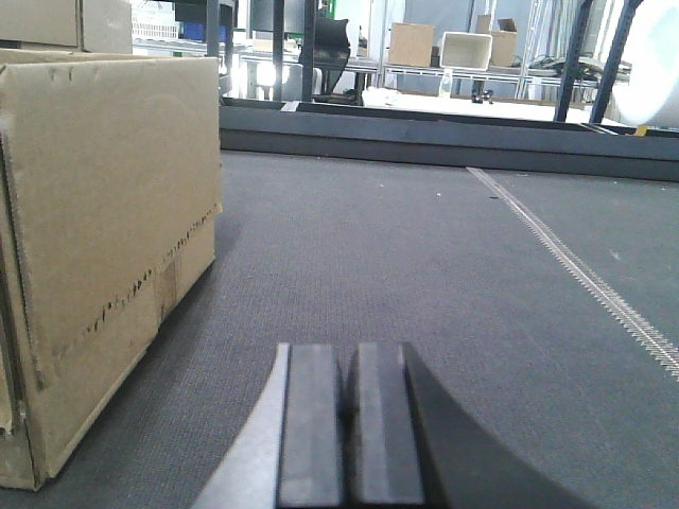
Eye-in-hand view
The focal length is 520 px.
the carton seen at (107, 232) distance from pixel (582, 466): 30.9 cm.
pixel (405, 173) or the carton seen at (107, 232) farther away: Pixel (405, 173).
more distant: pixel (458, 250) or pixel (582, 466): Pixel (458, 250).
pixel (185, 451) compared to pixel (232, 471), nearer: Pixel (232, 471).
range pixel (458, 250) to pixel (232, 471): 56.3 cm.
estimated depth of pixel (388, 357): 10.4 cm.
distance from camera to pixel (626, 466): 31.8 cm.
